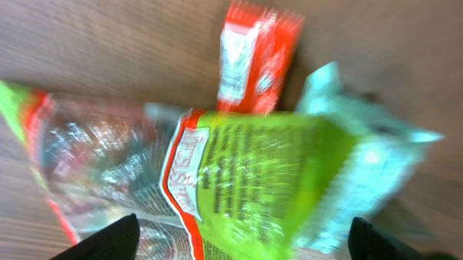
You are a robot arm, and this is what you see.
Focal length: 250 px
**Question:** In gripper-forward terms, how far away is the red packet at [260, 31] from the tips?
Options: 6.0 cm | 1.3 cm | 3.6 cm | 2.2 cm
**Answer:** 6.0 cm

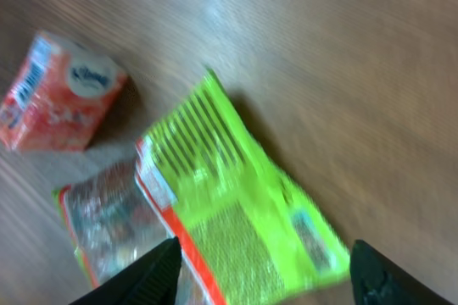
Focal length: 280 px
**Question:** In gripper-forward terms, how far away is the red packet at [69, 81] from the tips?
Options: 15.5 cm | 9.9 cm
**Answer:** 9.9 cm

